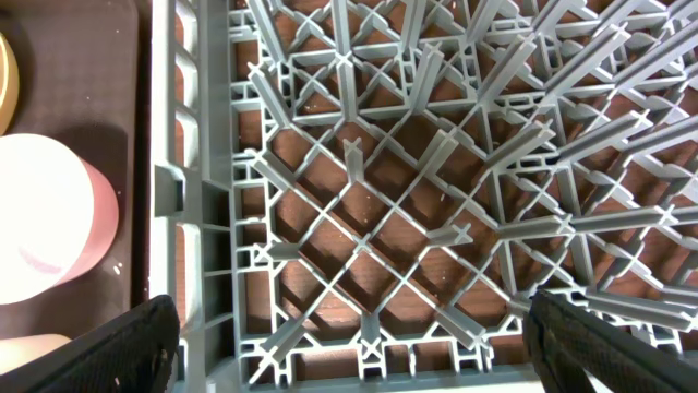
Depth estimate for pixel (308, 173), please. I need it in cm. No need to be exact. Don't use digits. twenty-nine centimetres
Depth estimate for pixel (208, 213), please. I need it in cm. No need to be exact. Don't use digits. twenty-four centimetres
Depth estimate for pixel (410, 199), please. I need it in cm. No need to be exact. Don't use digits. twenty-eight centimetres
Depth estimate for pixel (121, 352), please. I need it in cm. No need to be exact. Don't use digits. seven centimetres
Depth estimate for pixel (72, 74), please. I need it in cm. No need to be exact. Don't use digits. thirty-one centimetres
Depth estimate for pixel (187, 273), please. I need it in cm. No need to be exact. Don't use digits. twenty-two centimetres
